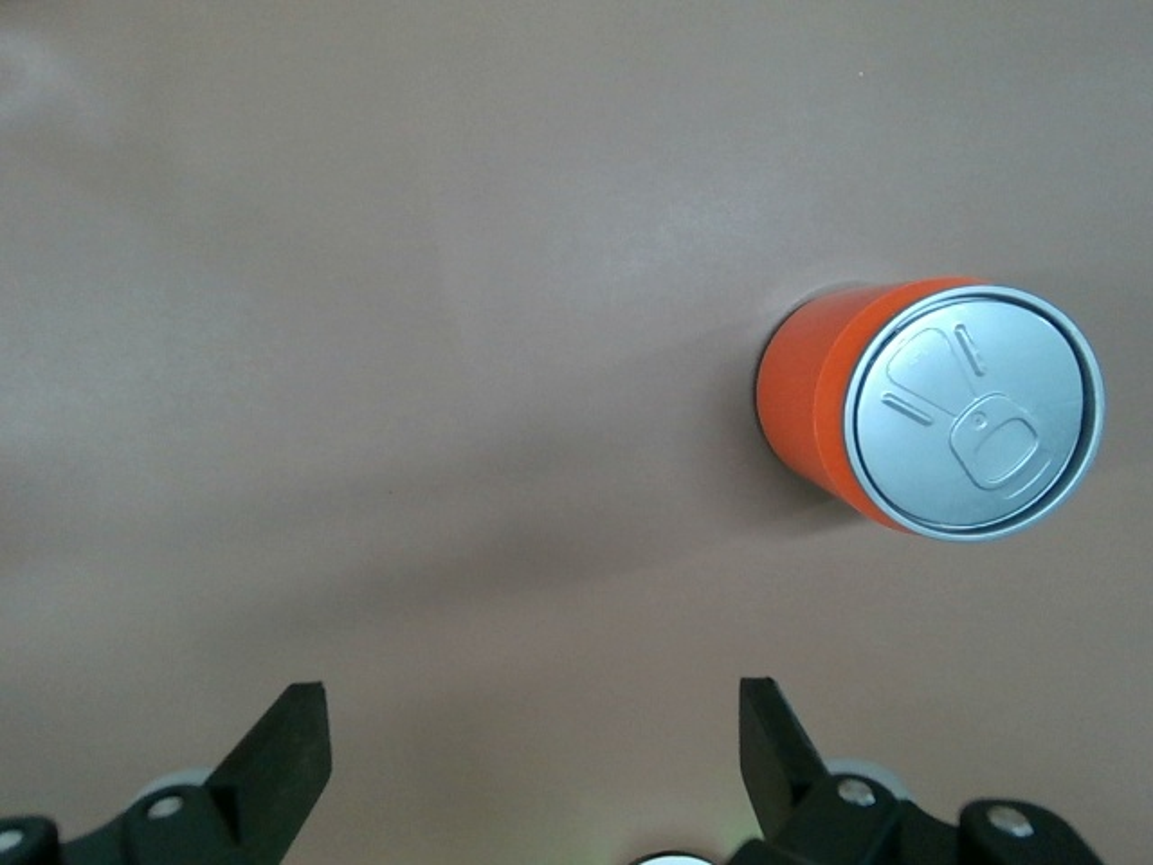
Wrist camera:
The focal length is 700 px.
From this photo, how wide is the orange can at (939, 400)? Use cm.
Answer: 16.5
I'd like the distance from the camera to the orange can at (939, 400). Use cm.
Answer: 44.6
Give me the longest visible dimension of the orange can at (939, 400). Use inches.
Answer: 9.6
